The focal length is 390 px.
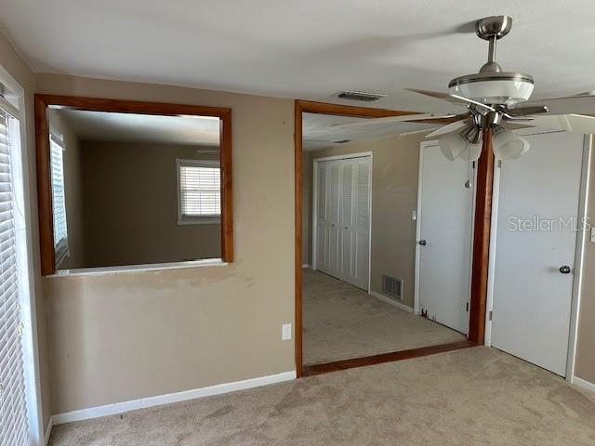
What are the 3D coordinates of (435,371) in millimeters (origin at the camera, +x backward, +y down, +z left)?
(-3176, 1194, -1112)

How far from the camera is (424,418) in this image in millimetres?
2518

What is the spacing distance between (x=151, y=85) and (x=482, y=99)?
6.52ft

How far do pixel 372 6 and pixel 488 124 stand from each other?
645mm

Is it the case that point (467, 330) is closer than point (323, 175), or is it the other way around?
point (467, 330)

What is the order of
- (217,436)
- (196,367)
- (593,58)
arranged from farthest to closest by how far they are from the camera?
(196,367) > (217,436) > (593,58)

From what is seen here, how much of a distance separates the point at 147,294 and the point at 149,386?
0.63 meters

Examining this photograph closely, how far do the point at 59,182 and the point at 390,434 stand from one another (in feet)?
11.1

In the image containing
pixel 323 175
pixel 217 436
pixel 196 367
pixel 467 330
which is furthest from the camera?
pixel 323 175

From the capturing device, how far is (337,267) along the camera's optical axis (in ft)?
21.1

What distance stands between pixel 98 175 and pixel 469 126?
5.42 meters

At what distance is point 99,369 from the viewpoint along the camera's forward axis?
2.53 metres

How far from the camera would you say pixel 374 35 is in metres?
1.67

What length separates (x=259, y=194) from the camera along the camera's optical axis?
2846 mm

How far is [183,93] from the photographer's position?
8.47ft

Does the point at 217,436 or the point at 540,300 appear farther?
the point at 540,300

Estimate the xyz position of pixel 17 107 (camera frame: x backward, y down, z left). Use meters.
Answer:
(-1.91, -0.56, 1.36)

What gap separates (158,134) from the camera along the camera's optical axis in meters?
4.71

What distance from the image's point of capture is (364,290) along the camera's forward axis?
5.62m

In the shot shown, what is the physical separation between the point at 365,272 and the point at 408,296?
96cm

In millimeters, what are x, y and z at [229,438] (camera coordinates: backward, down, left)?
(-2324, 1269, 403)

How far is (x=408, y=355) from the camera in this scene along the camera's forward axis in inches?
137
